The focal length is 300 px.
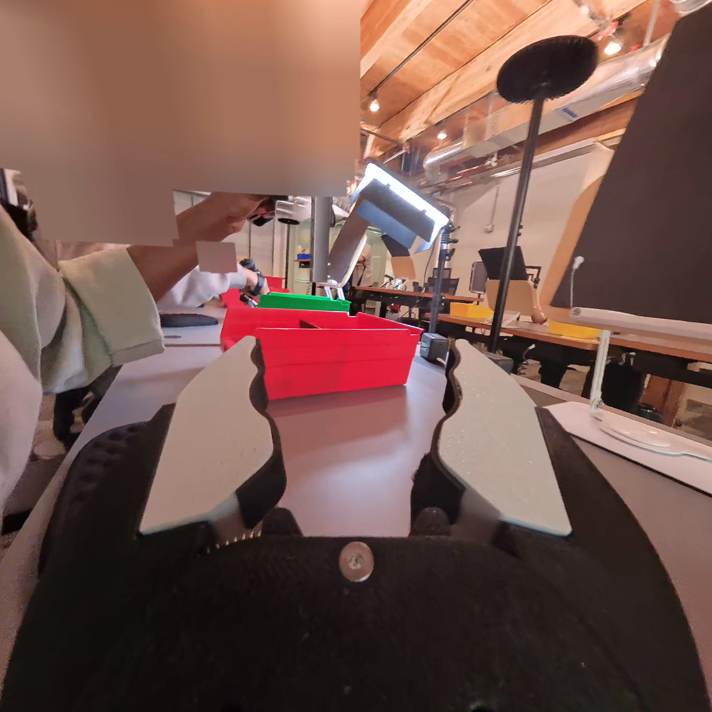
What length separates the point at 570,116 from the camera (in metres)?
2.890

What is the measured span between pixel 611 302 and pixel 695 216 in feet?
0.398

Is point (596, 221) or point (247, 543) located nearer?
point (247, 543)

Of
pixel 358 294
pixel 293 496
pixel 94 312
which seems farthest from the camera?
pixel 358 294

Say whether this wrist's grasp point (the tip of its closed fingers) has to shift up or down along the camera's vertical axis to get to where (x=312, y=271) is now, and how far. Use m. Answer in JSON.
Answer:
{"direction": "up", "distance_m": 0.321}

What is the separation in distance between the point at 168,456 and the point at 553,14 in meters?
4.275

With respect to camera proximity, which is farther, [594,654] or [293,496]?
[293,496]

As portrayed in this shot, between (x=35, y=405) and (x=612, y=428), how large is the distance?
0.628m

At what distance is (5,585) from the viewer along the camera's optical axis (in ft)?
0.502

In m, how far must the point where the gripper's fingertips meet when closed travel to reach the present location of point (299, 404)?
0.281

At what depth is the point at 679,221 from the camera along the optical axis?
1.202ft

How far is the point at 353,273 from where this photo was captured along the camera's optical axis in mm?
4670

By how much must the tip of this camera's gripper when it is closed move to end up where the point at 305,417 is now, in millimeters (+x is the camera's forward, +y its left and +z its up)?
(226, 62, -84)

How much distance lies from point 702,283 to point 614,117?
5209 millimetres

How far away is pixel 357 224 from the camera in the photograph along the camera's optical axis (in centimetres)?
125.2

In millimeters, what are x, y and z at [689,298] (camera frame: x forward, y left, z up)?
(342, -382, 66)

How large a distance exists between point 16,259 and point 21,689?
0.331 meters

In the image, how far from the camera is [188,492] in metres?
0.064

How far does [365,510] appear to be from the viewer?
230 millimetres

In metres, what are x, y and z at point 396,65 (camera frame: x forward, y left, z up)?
(3.526, -0.479, 3.426)

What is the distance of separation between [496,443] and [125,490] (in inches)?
3.41

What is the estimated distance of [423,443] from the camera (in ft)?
1.115

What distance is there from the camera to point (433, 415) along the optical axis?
0.415 metres

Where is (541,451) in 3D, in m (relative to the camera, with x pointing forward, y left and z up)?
(0.074, -0.046, -0.024)

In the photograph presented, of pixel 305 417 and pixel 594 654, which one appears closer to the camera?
pixel 594 654

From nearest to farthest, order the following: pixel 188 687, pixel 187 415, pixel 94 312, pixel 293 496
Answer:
pixel 188 687 → pixel 187 415 → pixel 293 496 → pixel 94 312

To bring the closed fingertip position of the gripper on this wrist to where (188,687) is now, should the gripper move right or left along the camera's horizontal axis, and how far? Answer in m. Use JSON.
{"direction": "left", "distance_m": 0.021}
